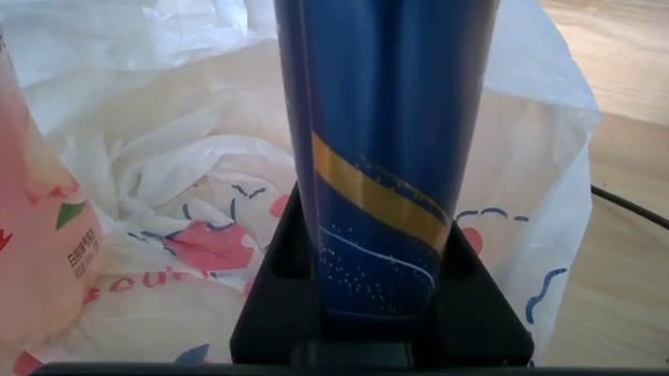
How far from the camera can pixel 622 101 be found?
32.8cm

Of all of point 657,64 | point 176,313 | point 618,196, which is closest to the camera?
point 176,313

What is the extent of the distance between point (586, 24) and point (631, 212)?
0.193 metres

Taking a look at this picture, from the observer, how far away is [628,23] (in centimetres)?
29.4

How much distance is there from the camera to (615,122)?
307mm

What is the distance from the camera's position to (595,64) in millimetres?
321

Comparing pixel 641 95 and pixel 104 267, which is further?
pixel 641 95

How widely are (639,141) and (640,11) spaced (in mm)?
107

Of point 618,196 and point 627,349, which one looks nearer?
point 627,349

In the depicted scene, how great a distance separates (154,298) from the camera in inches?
5.17

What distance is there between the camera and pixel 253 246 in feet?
0.492

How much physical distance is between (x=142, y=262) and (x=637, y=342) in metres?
0.200

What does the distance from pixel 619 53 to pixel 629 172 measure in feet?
0.433

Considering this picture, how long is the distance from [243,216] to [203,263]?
0.030 m

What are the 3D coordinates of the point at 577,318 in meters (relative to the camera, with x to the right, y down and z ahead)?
(0.102, 0.055, 0.147)

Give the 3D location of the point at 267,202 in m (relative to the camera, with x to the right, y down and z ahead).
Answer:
(-0.032, 0.007, 0.169)

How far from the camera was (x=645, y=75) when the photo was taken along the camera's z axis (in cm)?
31.0

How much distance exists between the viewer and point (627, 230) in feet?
0.629

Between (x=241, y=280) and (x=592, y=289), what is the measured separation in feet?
0.505

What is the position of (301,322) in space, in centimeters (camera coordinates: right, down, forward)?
(-0.6, 2.6, 6.8)

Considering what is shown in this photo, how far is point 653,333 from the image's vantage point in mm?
143

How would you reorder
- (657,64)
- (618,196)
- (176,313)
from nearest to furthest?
(176,313) → (618,196) → (657,64)

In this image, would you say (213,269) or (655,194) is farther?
(655,194)
